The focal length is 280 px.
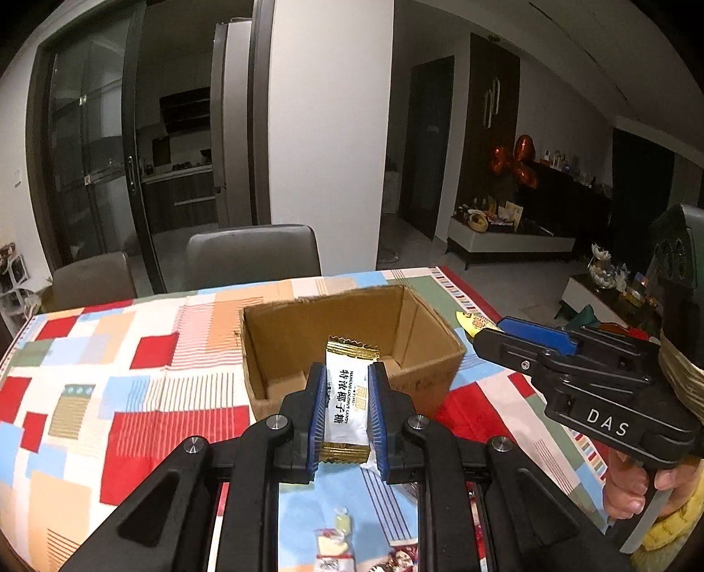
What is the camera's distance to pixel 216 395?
0.373 meters

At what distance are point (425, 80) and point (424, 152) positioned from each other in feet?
3.111

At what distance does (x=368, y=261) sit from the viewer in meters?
1.652

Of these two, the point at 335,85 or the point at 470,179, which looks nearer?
the point at 335,85

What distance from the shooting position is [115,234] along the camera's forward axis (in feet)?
3.907

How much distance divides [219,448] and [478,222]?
8.248 ft

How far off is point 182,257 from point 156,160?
5.795ft

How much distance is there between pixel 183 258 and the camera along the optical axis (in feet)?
7.581

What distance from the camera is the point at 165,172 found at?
2.709 meters

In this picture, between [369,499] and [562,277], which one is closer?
[369,499]

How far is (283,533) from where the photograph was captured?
21.1 cm

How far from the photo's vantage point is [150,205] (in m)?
2.638

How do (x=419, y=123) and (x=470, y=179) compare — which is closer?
(x=470, y=179)

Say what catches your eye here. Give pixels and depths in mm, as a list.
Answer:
- open cardboard box (422,327): 368 mm
- table (140,426): 292 mm

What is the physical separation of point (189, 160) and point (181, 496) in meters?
3.903

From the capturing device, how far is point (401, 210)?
362.9 cm

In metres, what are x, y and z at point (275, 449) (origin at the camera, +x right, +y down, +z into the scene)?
(-0.021, 0.045, 0.065)

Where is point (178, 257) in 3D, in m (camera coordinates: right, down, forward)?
(-1.725, -0.309, 2.340)
